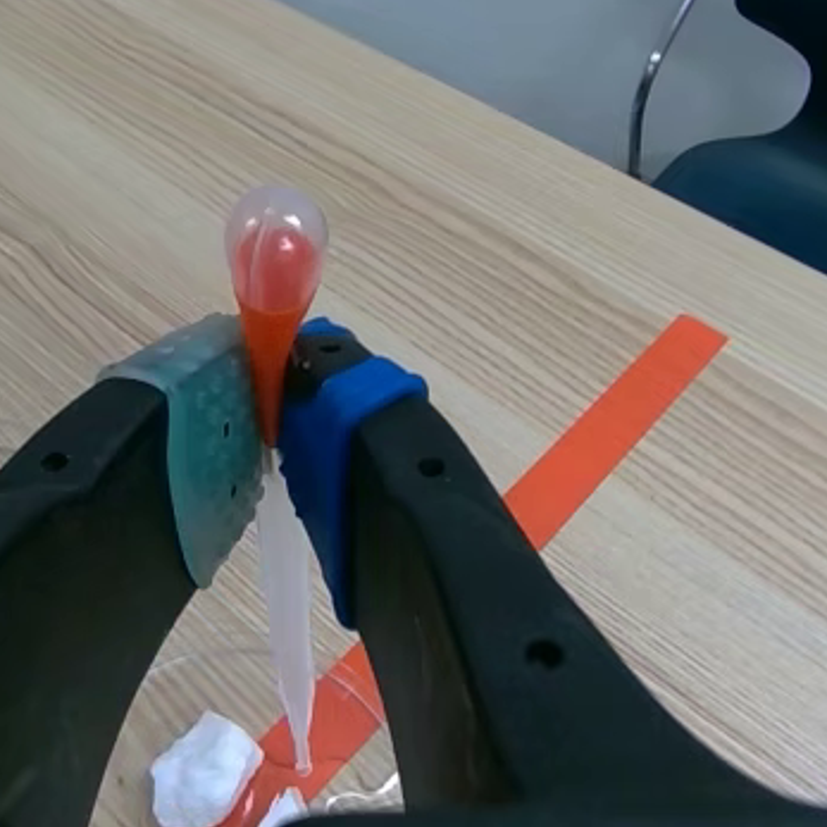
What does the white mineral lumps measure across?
about 2.9cm
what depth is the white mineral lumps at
about 21.8cm
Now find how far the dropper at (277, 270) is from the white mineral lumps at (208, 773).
about 16.8cm
